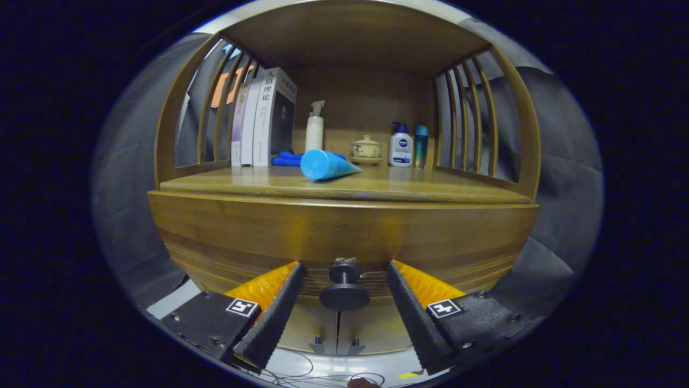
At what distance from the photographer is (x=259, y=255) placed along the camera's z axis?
0.457 ft

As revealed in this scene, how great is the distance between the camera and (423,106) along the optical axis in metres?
0.419

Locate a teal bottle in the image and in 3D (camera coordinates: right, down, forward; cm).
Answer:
(420, 143), at (20.0, -17.0, 43.8)

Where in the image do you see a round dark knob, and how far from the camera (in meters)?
(344,288), 0.101 meters

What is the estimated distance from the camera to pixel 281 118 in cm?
35.2

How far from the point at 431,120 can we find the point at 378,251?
48.1cm

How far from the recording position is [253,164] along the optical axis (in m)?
0.319

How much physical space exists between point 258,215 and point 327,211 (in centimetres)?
5.9

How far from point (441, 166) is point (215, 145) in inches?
21.89

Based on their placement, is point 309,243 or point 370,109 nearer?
point 309,243

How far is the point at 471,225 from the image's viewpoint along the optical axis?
0.439ft

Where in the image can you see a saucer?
(367,163)

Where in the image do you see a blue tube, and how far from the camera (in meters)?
(325, 164), 0.157 meters

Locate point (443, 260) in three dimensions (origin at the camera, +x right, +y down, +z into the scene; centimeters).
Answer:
(9.5, 7.4, 14.5)

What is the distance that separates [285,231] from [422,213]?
0.366 ft

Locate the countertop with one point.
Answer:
(430,189)

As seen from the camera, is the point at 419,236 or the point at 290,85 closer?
the point at 419,236

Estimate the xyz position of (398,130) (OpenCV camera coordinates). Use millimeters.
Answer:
(131, -202, 423)

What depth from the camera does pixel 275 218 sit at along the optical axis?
0.128m

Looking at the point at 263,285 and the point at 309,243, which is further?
the point at 309,243

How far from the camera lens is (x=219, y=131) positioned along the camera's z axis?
26.6cm

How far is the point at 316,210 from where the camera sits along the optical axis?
0.126 metres

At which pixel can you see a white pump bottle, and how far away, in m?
(315, 129), 0.404 m
